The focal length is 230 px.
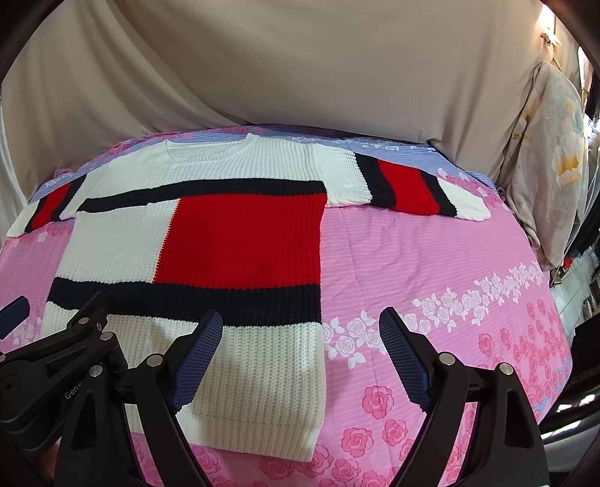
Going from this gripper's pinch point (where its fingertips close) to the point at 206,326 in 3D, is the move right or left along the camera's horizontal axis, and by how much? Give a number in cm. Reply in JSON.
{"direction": "left", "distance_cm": 4.5}

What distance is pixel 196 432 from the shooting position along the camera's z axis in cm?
15.1

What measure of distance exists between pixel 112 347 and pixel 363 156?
0.496 meters

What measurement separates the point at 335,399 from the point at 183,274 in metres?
0.218

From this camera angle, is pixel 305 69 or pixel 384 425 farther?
pixel 305 69

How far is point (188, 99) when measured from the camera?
1.388 feet

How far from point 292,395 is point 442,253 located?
1.009 ft

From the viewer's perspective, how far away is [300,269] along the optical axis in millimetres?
271

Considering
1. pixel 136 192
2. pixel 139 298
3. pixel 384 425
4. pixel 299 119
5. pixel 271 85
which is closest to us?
pixel 384 425

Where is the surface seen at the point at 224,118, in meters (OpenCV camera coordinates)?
(-0.200, -0.347, 0.508)

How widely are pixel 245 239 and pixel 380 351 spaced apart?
215mm

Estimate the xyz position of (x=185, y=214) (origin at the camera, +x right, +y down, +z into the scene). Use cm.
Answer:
(-17.0, -5.6, 31.0)

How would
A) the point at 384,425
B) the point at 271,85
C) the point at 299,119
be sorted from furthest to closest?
the point at 299,119
the point at 271,85
the point at 384,425

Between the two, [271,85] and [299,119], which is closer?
[271,85]

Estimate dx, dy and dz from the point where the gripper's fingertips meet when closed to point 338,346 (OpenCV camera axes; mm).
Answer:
(38, 64, 101)

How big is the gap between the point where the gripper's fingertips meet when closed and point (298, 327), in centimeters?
10.7

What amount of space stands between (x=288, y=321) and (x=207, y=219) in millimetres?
184

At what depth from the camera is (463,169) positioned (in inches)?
20.56

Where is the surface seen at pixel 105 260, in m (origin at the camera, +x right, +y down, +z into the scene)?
(-0.278, 0.013, 0.242)

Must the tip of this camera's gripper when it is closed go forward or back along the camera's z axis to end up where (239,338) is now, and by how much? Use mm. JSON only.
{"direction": "forward", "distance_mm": 88}

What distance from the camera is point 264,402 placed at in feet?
0.589

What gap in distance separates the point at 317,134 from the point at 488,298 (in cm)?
52.7

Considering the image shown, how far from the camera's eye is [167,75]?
0.346 meters

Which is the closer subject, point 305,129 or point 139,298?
point 139,298

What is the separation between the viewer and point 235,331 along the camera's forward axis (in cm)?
22.1

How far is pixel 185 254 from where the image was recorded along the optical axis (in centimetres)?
26.9

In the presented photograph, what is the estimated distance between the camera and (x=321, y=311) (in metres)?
0.240
